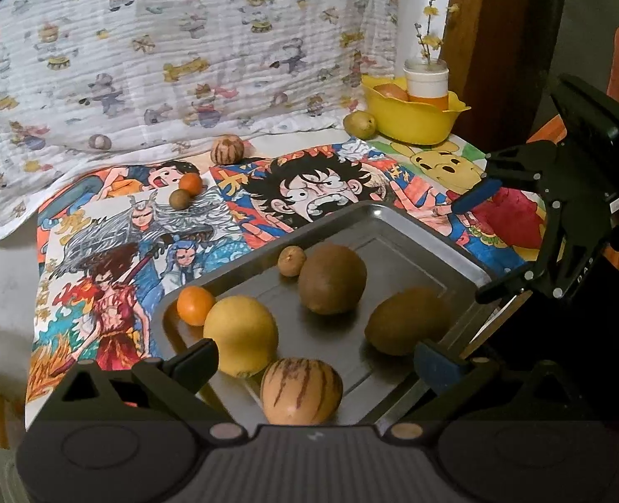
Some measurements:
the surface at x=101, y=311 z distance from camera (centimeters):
24.1
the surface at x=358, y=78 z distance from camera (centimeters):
55.9
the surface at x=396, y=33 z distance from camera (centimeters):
51.7
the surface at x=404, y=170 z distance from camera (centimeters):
43.5
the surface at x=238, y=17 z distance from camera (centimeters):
36.1
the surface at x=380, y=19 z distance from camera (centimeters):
47.8
